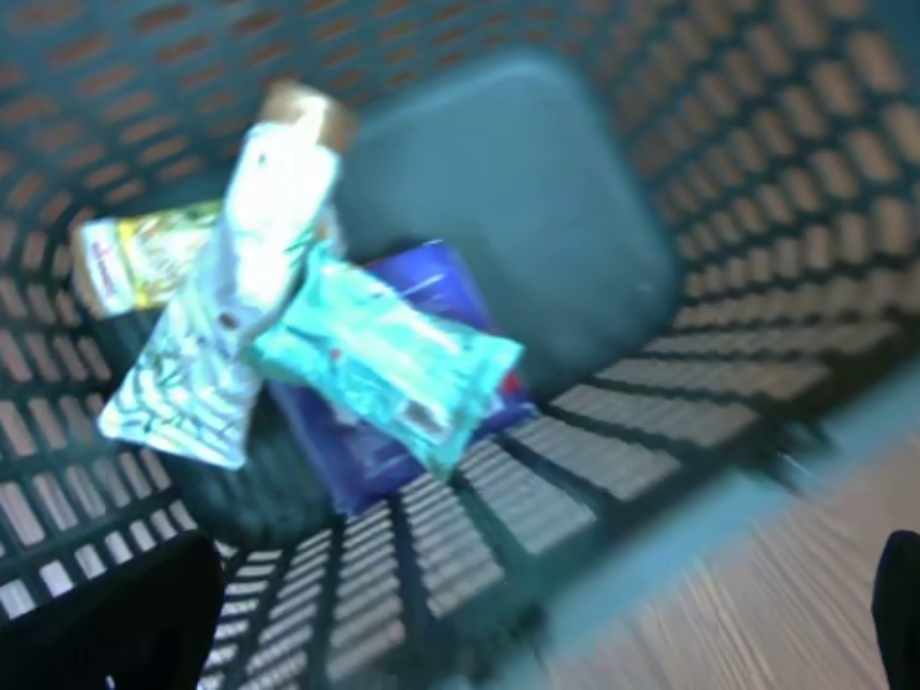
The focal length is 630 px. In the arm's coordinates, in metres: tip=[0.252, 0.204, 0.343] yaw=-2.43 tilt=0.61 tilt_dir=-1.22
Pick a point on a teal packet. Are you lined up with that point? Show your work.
Teal packet: pixel (391, 355)
Spot straight below the gripper: (421, 458)
Offset right in the picture ≈ -0.018 m
Offset up in the picture ≈ 0.055 m
Picture right, in the arm's axes = (cos(yaw), sin(yaw)) = (cos(-2.43), sin(-2.43)) = (-0.757, -0.653)
Picture up, in the arm's axes = (-sin(yaw), cos(yaw)) = (0.653, -0.757)
Move = offset right × picture right + offset up × picture up = -0.018 × (-0.757, -0.653) + 0.055 × (0.653, -0.757) = (0.050, -0.030) m
New position = tip + move = (0.252, 0.204) + (0.050, -0.030) = (0.302, 0.174) m
Distance to move = √(0.050² + (-0.030)²) = 0.058 m
Lined up (within 0.02 m)? 0.058 ≥ 0.02, so no
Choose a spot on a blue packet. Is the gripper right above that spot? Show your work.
Blue packet: pixel (409, 432)
Spot straight below the gripper: (421, 458)
Offset right in the picture ≈ -0.007 m
Offset up in the picture ≈ 0.014 m
Picture right, in the arm's axes = (cos(yaw), sin(yaw)) = (cos(-2.43), sin(-2.43)) = (-0.757, -0.653)
Picture up, in the arm's axes = (-sin(yaw), cos(yaw)) = (0.653, -0.757)
Move = offset right × picture right + offset up × picture up = -0.007 × (-0.757, -0.653) + 0.014 × (0.653, -0.757) = (0.014, -0.006) m
New position = tip + move = (0.252, 0.204) + (0.014, -0.006) = (0.266, 0.198) m
Distance to move = √(0.014² + (-0.006)²) = 0.015 m
Lined up (within 0.02 m)? 0.015 < 0.02, so yes
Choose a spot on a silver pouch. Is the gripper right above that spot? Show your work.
Silver pouch: pixel (229, 288)
Spot straight below the gripper: (421, 458)
Offset right in the picture ≈ -0.101 m
Offset up in the picture ≈ 0.088 m
Picture right, in the arm's axes = (cos(yaw), sin(yaw)) = (cos(-2.43), sin(-2.43)) = (-0.757, -0.653)
Picture up, in the arm's axes = (-sin(yaw), cos(yaw)) = (0.653, -0.757)
Move = offset right × picture right + offset up × picture up = -0.101 × (-0.757, -0.653) + 0.088 × (0.653, -0.757) = (0.134, -0.001) m
New position = tip + move = (0.252, 0.204) + (0.134, -0.001) = (0.386, 0.203) m
Distance to move = √(0.134² + (-0.001)²) = 0.134 m
Lined up (within 0.02 m)? 0.134 ≥ 0.02, so no
